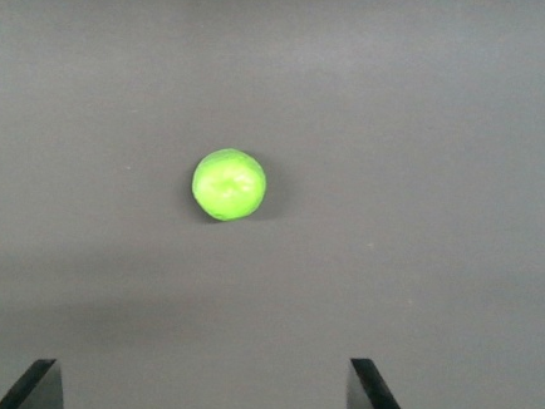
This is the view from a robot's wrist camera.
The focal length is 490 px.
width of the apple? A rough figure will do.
Around 3 in.
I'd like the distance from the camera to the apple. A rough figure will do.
Around 19 in.
